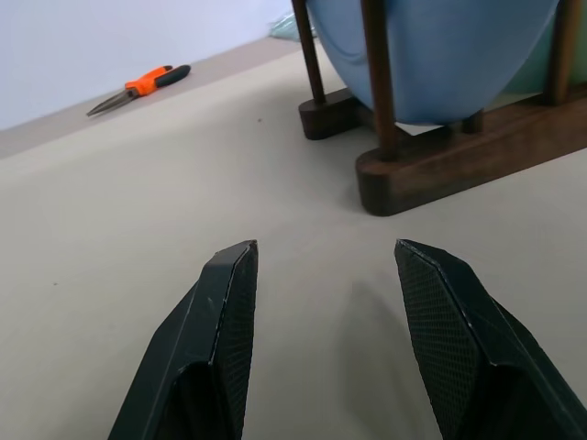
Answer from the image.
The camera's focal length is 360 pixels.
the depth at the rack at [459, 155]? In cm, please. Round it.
14 cm

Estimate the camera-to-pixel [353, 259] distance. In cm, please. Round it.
13 cm

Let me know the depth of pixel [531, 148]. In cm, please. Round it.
15 cm

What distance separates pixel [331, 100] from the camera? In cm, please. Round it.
22 cm

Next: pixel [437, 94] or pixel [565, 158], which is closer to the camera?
pixel [437, 94]

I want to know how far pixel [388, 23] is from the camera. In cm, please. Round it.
12 cm

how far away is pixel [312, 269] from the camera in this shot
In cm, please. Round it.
13 cm

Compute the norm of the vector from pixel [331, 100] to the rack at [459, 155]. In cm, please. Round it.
10 cm

